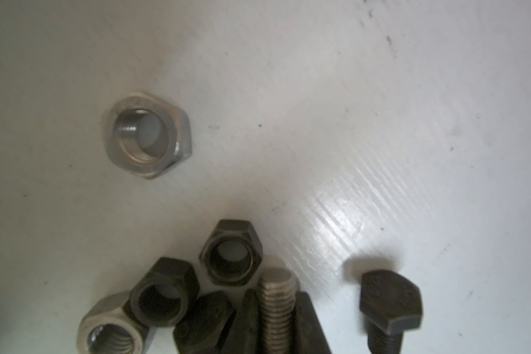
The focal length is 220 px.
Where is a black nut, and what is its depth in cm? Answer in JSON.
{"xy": [164, 293], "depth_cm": 8.5}
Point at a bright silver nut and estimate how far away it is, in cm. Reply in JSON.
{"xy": [144, 126], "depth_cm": 7.4}
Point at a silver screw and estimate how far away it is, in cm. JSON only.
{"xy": [277, 288], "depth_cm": 7.4}
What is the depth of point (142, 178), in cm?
8.0
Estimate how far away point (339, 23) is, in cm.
7.5
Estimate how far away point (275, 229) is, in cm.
8.8
